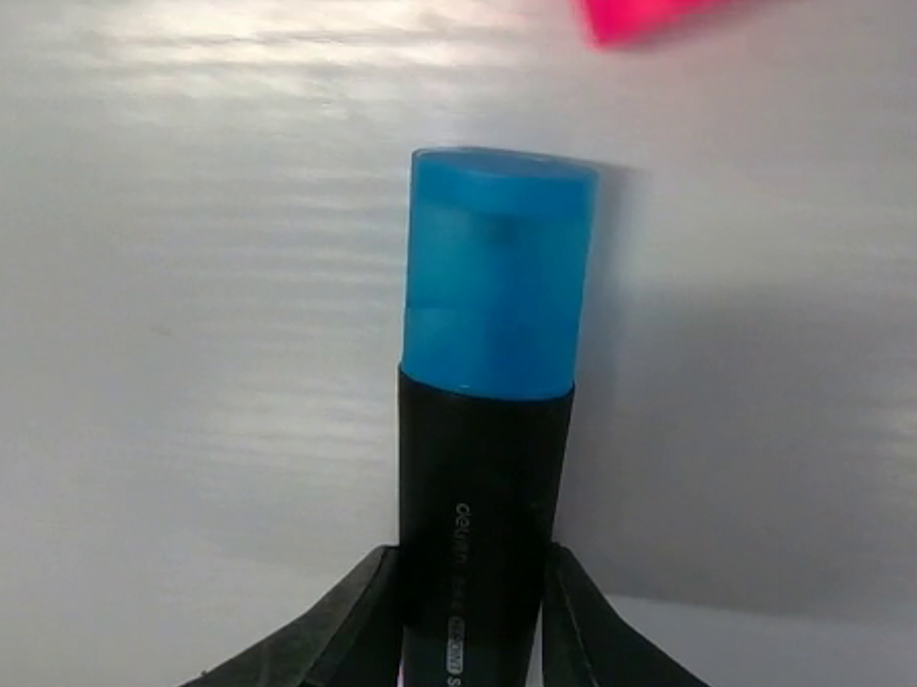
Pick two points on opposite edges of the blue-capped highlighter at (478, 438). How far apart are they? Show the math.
True span ≈ 2.5 cm
Opposite edges: (400, 434), (565, 443)
Span in pixels = √((565 - 400)² + (443 - 434)²) = 165 px
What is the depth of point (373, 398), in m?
0.134
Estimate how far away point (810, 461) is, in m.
0.126
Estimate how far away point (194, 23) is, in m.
0.113
